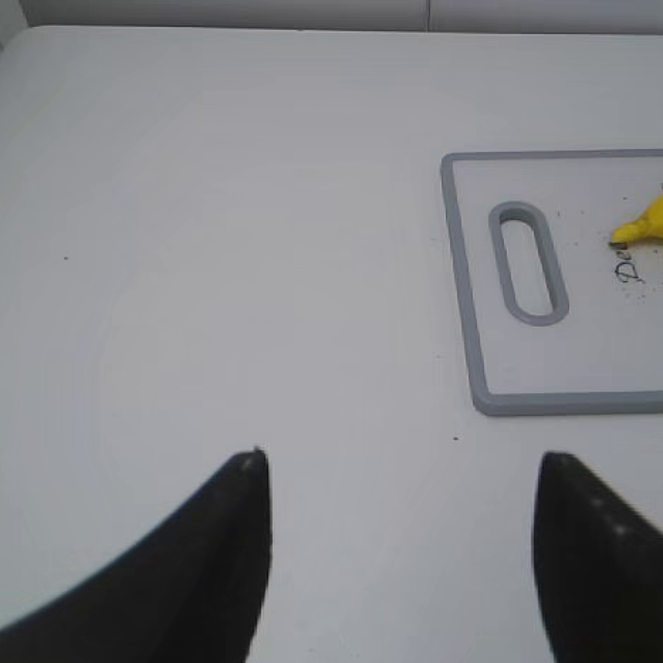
Input: Check this for me: is the grey slot handle @ [521, 212] narrower than 1 inch? (yes/no)
Output: No
Input: Assuming the grey slot handle @ [521, 212] stays put, should the cutting board @ [578, 325] be carried down or up in the picture to reach it?
Output: Up
Input: Horizontal centring check: should the grey slot handle @ [521, 212] move left or right, with the camera held still?
Output: Left
